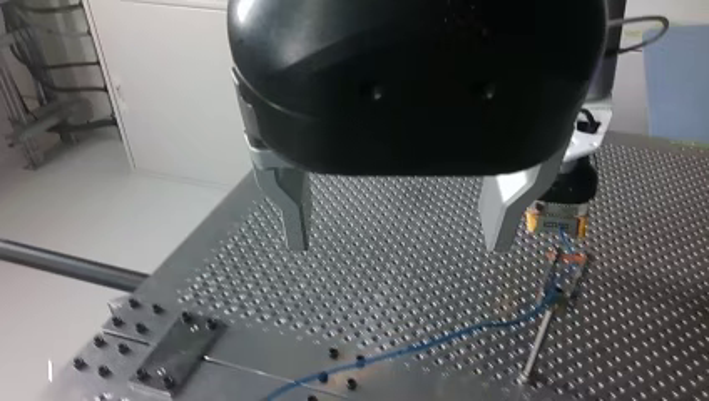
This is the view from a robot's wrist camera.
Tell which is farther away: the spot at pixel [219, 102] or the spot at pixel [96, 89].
spot at pixel [96, 89]
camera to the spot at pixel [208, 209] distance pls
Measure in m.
1.9
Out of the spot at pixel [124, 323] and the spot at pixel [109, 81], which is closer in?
spot at pixel [124, 323]
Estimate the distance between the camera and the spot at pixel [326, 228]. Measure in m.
0.7
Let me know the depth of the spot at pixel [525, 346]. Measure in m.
0.6
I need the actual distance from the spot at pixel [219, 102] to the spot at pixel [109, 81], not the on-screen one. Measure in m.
0.4
